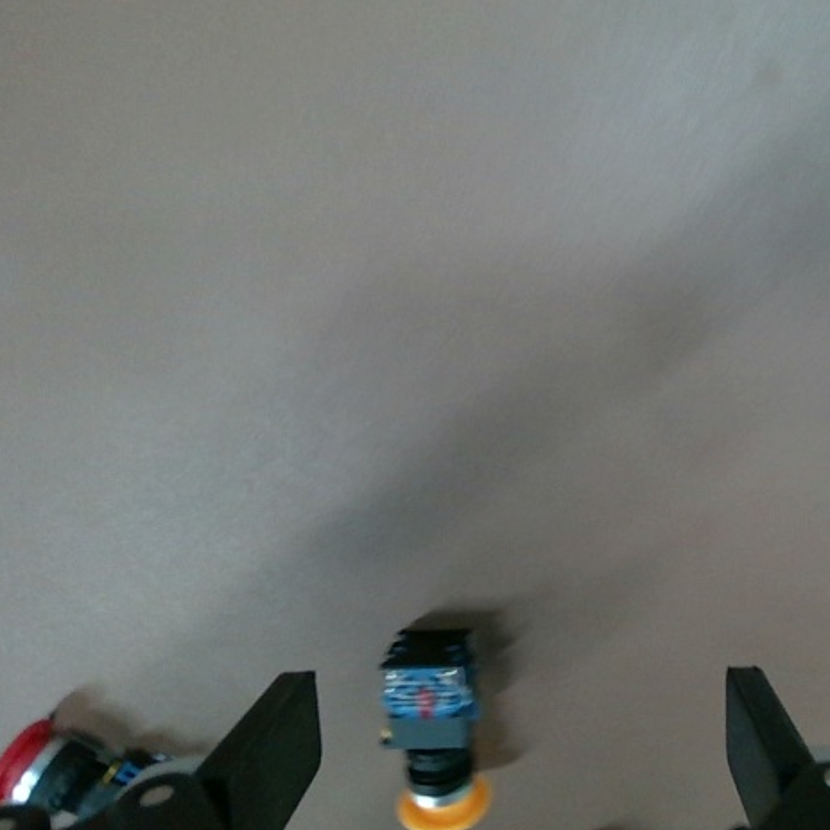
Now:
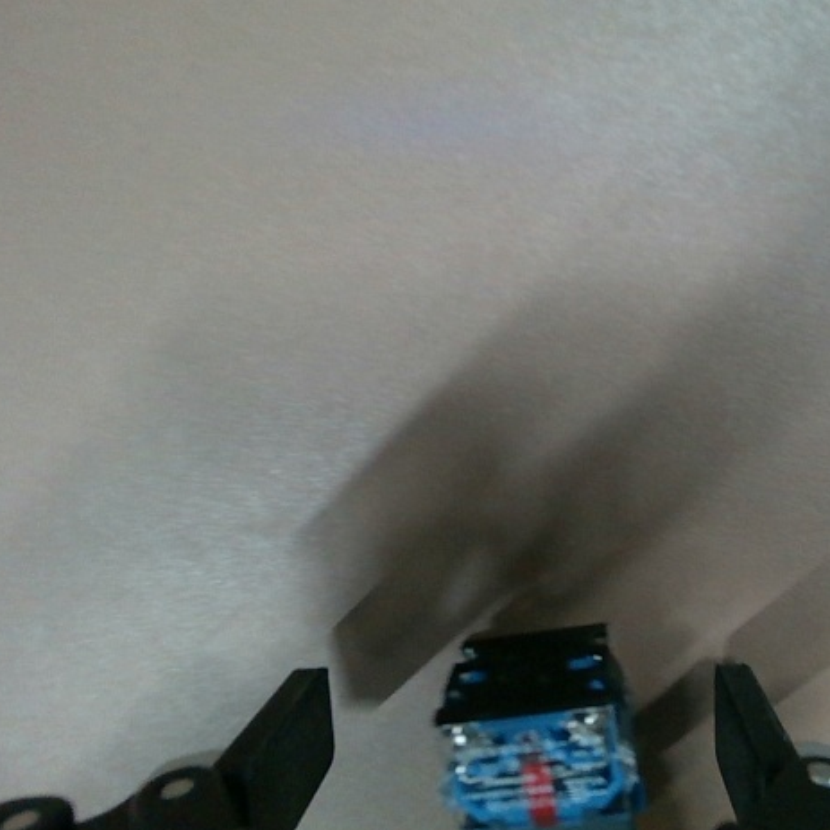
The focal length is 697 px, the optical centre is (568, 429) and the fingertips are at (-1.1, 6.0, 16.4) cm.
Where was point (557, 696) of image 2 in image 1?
[438, 661]
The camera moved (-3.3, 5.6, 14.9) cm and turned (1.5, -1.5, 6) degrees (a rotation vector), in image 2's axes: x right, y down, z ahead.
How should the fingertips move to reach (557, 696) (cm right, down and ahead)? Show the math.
In image 1: (438, 661)
Lens distortion: small
Without the rotation = (438, 661) rotated by (-1.5, 1.5, -6) degrees = (482, 692)
Disparity in x = 482 - 557 = -75 px
Pixels from centre = 482 - 568 = -86 px
Depth = (focal length * move right - pixels from centre * move ahead) / disparity = (697 * (-3.3) - (-86) * 14.9) / (-75) = (-2300.1 - (-1281.4)) / (-75) = -1018.7 / (-75) = 13.6 cm
Right of the camera = (x - centre x) * depth / focal length = (557 - 568) * 13.6 / 697 = -0.2 cm
Down from the camera = (y - centre y) * depth / focal length = (696 - 429) * 13.6 / 697 = 5.2 cm
From the fingertips = (right, down, depth) - fingertips = (-0.2, 5.2, 13.6) - (-1.1, 6.0, 16.4) = (0.9, -0.8, -2.8) cm
If I closed now, would that point be between the fingertips? maybe
